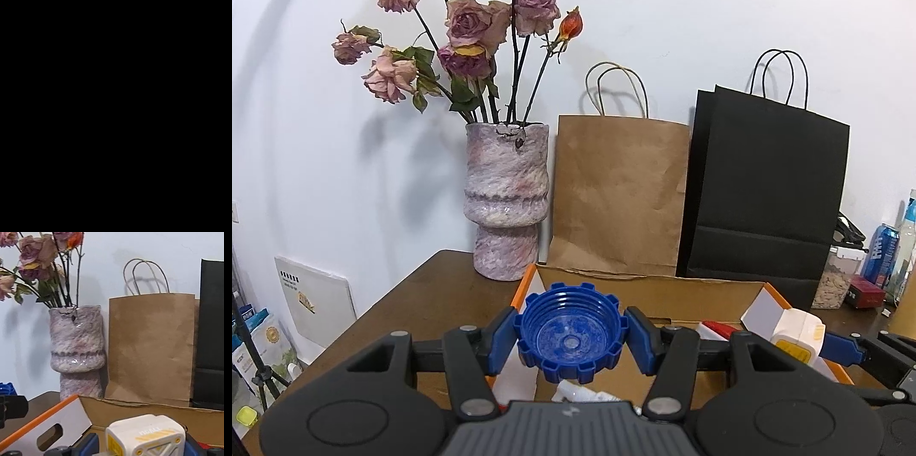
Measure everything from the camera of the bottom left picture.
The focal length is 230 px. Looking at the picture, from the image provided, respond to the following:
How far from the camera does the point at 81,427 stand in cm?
39.6

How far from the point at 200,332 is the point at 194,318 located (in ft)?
0.205

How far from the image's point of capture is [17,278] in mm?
496

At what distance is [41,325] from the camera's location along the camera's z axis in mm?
690

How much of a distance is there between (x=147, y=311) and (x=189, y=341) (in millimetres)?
109

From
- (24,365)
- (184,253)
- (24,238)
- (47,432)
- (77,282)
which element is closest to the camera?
(47,432)

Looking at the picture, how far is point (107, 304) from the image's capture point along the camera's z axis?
1.891 feet

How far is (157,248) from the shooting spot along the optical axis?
49.9 cm

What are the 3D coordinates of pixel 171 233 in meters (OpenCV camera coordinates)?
(0.128, -0.264, 0.478)

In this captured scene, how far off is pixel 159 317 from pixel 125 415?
20.5 centimetres

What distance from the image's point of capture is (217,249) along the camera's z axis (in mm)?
436

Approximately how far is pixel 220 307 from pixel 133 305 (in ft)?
0.634

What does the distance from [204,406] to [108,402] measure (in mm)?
177

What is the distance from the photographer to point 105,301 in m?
0.577

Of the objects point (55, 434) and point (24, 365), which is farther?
point (24, 365)

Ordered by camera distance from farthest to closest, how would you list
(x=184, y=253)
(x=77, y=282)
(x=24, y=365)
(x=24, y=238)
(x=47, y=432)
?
(x=24, y=365), (x=77, y=282), (x=184, y=253), (x=24, y=238), (x=47, y=432)

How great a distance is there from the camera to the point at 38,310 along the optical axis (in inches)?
27.09

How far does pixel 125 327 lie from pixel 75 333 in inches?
4.38

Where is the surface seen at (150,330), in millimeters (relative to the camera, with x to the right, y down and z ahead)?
(77, -28, 467)

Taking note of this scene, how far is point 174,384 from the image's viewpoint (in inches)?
17.10

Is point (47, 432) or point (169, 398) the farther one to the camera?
point (169, 398)

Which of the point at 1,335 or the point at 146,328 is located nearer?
the point at 146,328

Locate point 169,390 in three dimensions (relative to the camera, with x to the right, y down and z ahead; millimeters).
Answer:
(114, 91, 438)
